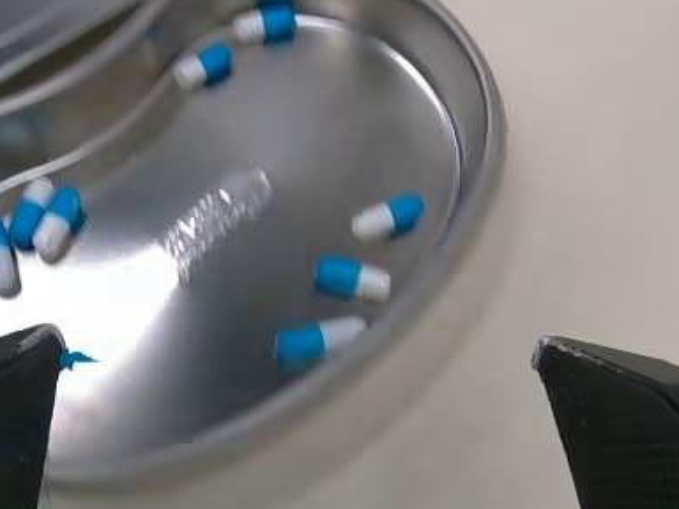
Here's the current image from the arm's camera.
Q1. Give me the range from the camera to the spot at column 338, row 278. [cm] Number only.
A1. 18

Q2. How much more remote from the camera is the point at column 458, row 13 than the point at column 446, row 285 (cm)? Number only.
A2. 6

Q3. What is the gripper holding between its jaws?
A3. The gripper isn't holding anything.

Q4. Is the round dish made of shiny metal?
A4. Yes, it looks like shiny metal

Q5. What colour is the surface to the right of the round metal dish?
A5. Cream or off-white

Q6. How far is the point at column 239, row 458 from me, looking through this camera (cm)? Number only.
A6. 16

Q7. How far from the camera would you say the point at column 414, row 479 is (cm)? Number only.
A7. 16

